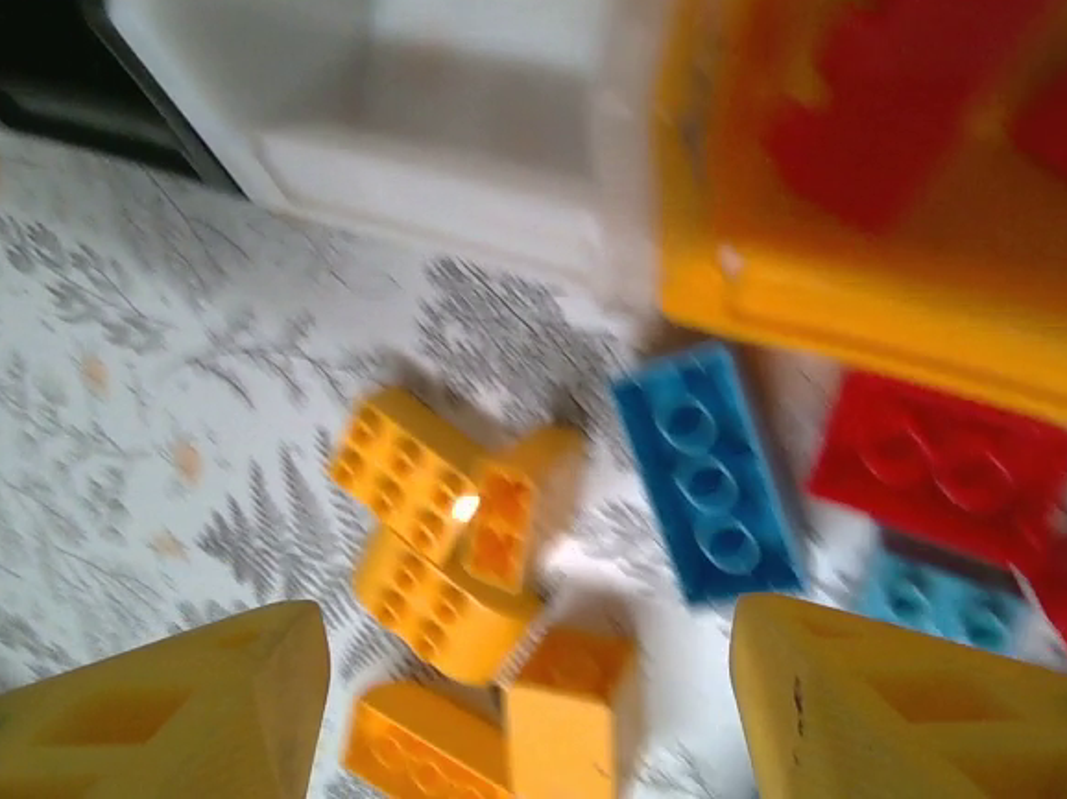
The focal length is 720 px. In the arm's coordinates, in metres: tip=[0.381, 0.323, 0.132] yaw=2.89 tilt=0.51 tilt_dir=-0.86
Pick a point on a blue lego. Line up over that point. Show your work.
Blue lego: at (689, 419)
Going straight down, the gripper lands at: (685, 444)
Error right in the picture ≈ 0.000 m
Error up in the picture ≈ 0.006 m
Picture right, in the arm's axes = (cos(yaw), sin(yaw)) = (cos(2.89), sin(2.89)) = (-0.969, 0.249)
Picture up, in the arm's axes = (-sin(yaw), cos(yaw)) = (-0.249, -0.969)
Move = error right * picture right + error up * picture up = 0.000 * (-0.969, 0.249) + 0.006 * (-0.249, -0.969) = (-0.001, -0.006) m
Target = tip + move = (0.381, 0.323) + (-0.001, -0.006) = (0.380, 0.317) m
Distance to move = sqrt((-0.001)^2 + (-0.006)^2) = 0.006 m
Lined up to begin with (within 0.02 m)? 0.006 < 0.02, so yes
